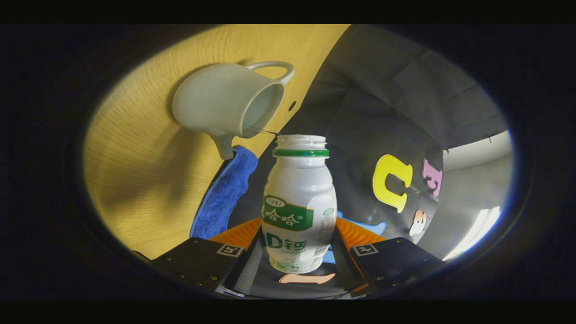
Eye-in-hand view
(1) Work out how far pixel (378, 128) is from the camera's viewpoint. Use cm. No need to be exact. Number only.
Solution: 55
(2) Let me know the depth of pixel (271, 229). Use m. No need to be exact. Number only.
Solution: 0.10
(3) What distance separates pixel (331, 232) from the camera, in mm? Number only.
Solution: 106
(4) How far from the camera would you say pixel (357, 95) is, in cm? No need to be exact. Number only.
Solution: 54
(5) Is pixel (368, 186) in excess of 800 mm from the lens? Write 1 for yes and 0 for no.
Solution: 0
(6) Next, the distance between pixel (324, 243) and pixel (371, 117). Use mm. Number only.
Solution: 733
